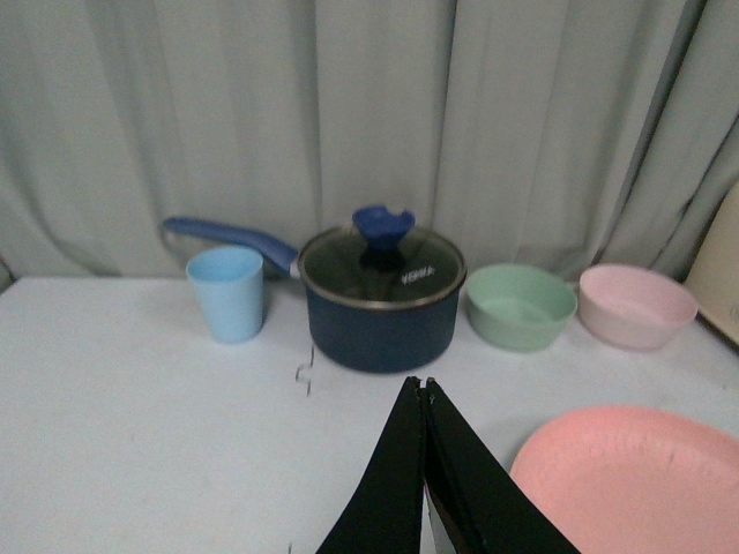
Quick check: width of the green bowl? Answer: About 11.6 cm.
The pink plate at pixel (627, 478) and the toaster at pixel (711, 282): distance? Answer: About 30.1 cm.
